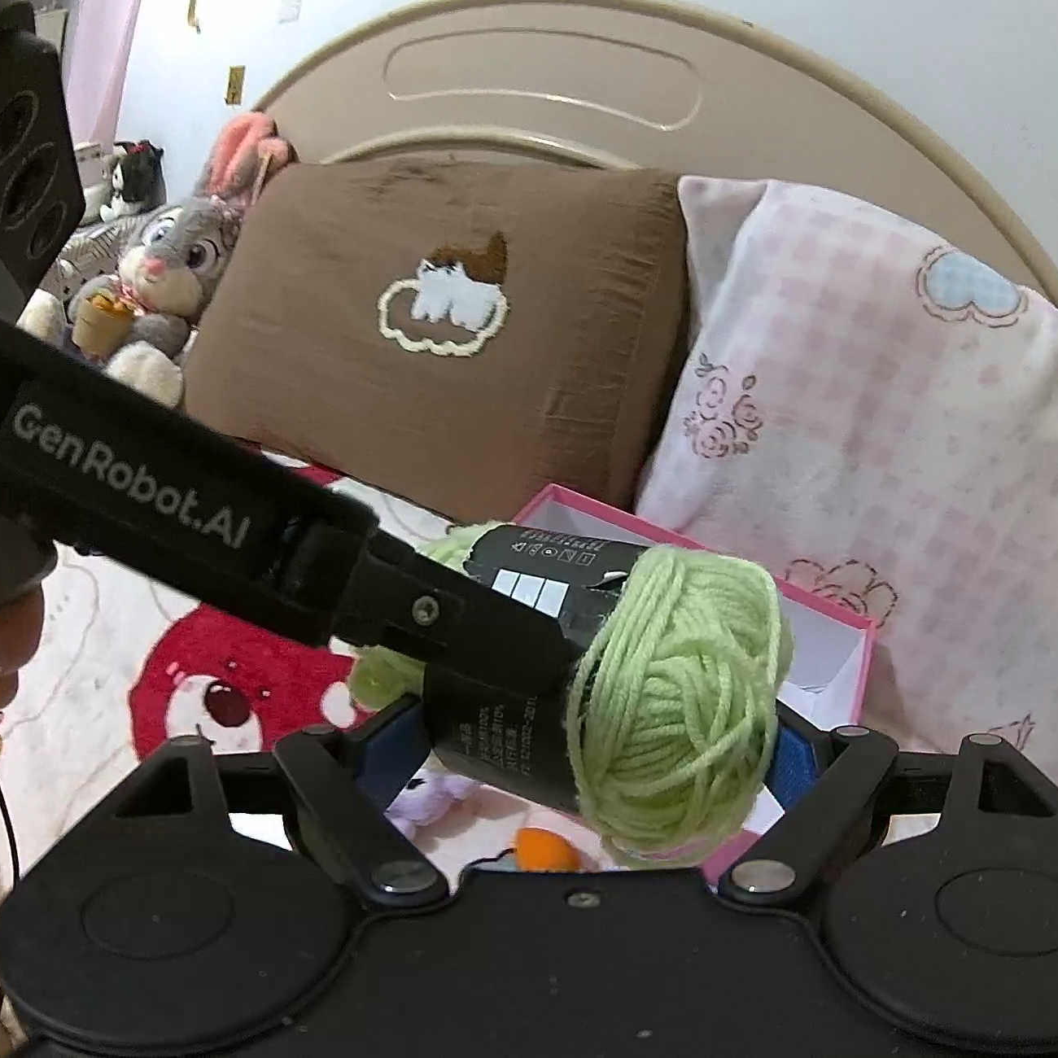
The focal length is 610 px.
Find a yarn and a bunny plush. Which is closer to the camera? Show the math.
Yarn: pixel (671, 701), depth: about 10.5 cm
Bunny plush: pixel (163, 260), depth: about 58.4 cm
Compare the depths: 10.5 < 58.4
Answer: yarn
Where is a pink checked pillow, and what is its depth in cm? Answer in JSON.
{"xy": [952, 455], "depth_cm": 35.1}
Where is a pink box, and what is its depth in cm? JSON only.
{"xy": [824, 636], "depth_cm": 44.8}
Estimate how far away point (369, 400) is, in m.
0.55
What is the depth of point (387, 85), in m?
0.52
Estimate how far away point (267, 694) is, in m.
0.44
